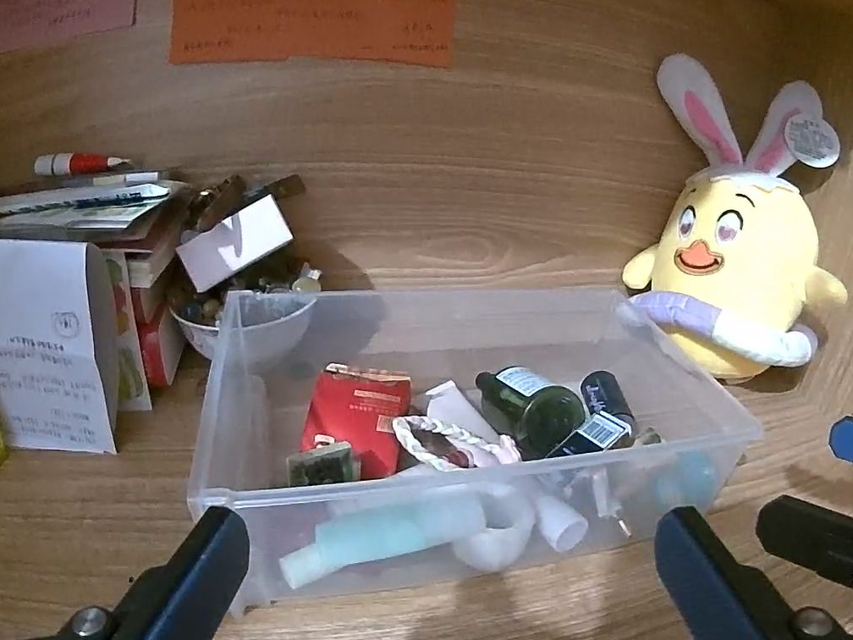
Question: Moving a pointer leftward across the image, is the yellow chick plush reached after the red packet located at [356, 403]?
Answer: no

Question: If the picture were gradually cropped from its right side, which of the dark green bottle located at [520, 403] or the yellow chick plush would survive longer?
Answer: the dark green bottle

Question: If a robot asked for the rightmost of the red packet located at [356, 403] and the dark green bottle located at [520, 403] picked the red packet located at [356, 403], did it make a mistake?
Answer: yes

